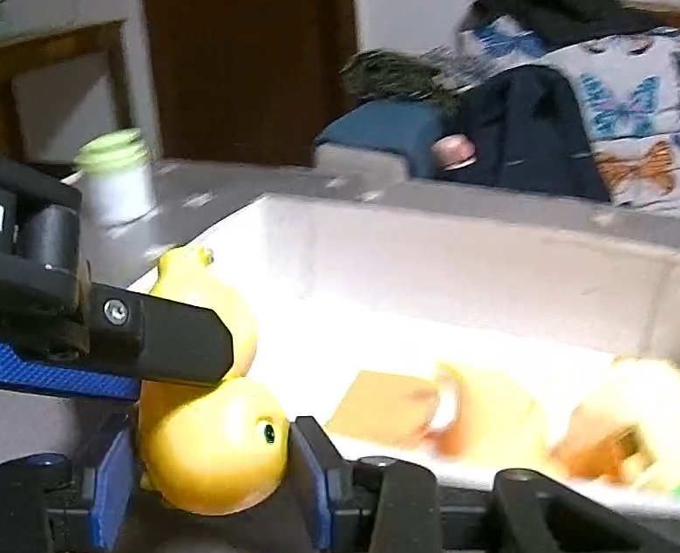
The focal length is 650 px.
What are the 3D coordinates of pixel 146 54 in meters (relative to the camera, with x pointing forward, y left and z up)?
(2.260, 0.704, 0.840)

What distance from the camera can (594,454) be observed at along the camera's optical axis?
23.1cm

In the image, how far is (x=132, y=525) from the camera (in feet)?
0.81

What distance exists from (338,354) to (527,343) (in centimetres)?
10.9

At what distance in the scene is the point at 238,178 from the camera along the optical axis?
2.158 ft

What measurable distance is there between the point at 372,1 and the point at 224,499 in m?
2.02

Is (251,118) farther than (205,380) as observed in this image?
Yes

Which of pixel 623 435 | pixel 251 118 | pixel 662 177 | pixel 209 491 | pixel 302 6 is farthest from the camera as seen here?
pixel 251 118

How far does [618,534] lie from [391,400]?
0.685 feet

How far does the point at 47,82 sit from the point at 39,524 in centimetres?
283.5

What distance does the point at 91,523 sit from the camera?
0.293 feet

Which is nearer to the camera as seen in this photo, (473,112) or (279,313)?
(279,313)

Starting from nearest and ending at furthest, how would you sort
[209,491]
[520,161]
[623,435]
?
[209,491], [623,435], [520,161]

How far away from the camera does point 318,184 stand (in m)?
0.64

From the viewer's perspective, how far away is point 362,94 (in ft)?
5.02

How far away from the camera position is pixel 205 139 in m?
2.54

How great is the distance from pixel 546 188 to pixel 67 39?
169.0cm

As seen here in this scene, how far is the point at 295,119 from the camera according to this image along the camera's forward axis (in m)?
2.41

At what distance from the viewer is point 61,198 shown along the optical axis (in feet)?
0.30

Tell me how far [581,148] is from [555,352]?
3.520 ft

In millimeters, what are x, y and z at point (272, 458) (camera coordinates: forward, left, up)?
(148, 15, -43)

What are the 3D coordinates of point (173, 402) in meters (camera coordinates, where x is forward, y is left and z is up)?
(0.149, 0.039, -0.030)

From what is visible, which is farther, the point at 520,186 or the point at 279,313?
the point at 520,186
